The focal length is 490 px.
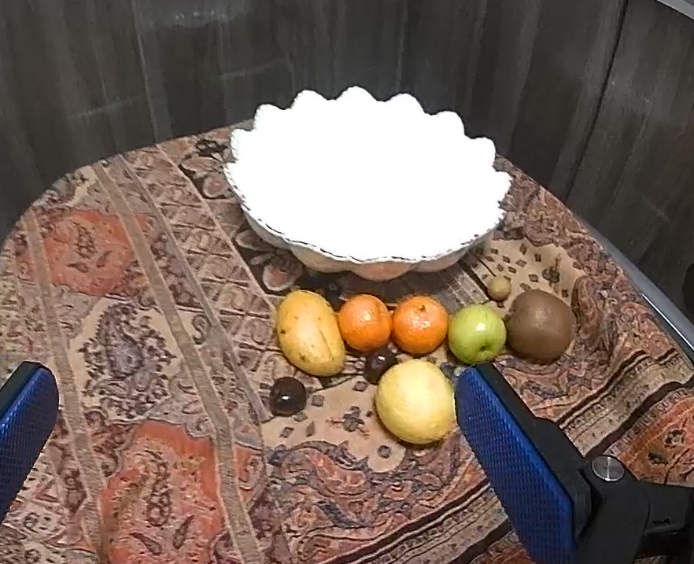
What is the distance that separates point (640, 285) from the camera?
0.559 meters

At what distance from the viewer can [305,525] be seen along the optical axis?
0.289 meters

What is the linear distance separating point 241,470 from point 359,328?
0.457ft

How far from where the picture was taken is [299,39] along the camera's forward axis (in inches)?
26.13

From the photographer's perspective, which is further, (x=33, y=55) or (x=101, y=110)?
(x=101, y=110)

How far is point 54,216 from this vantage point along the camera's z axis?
0.460 meters

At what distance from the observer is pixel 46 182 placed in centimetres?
58.9

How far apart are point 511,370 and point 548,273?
0.400 feet

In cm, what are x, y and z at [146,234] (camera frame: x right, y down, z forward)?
(-20.2, -4.7, 46.0)

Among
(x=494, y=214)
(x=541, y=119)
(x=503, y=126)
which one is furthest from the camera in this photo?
(x=503, y=126)

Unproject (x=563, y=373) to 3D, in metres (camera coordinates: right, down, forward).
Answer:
(0.194, 0.083, 0.394)

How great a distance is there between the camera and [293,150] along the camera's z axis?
0.534 m

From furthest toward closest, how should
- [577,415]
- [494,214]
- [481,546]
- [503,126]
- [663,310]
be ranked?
[503,126] > [663,310] > [494,214] > [577,415] > [481,546]

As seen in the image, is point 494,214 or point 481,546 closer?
point 481,546

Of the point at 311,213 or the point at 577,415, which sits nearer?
the point at 577,415

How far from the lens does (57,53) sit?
0.476 metres

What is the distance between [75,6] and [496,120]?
0.600 metres

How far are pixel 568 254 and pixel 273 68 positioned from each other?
498mm

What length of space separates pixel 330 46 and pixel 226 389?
0.575 m

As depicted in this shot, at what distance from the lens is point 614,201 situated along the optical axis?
55.0 cm

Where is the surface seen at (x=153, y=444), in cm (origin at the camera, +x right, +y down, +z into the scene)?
(-13.4, 12.1, 31.6)

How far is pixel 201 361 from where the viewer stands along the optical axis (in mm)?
371

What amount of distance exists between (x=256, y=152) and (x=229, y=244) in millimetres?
105
